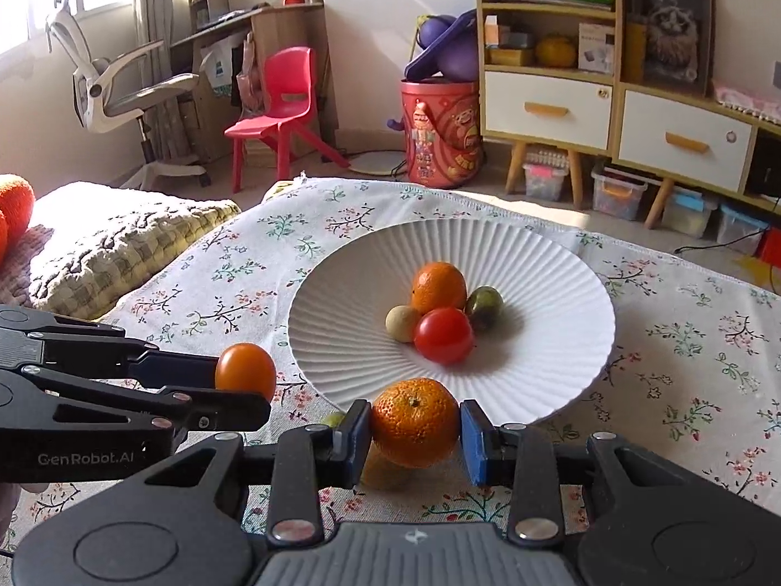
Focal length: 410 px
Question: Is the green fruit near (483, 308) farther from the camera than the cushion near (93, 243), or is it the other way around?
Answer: The cushion, I'd say.

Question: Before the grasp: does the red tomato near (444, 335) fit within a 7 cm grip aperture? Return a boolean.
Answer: true

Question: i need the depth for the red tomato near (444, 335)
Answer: That's 24.7 cm.

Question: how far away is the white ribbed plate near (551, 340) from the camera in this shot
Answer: 25.0 cm, roughly.

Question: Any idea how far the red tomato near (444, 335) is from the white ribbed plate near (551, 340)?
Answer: approx 6.9 cm

